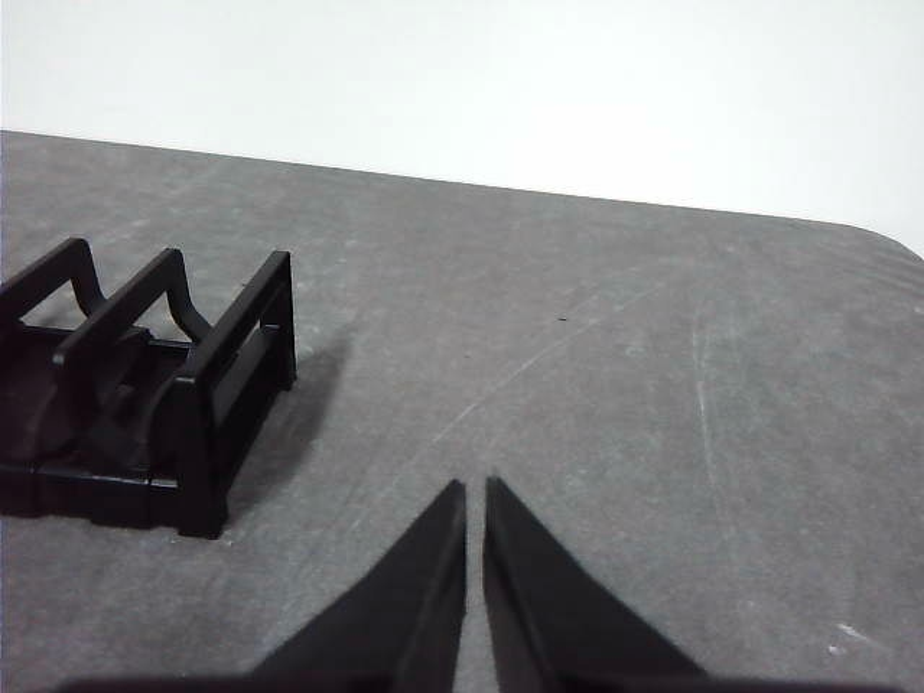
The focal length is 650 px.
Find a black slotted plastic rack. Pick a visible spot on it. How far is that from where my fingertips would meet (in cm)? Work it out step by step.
Where the fingertips would meet: pixel (478, 500), depth ≈ 12.3 cm
Black slotted plastic rack: pixel (94, 443), depth ≈ 25.5 cm
Ahead = object depth − fingertip depth = 25.5 − 12.3 = 13.2 cm
Right of the fingertips ≈ -14.9 cm
Down from the fingertips ≈ 0.9 cm
Total distance = √(ahead² + right² + down²) = √(13.2² + (-14.9)² + 0.9²) = 19.9 cm
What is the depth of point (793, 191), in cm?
71.0
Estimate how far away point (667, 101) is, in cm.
66.9
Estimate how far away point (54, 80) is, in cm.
66.9
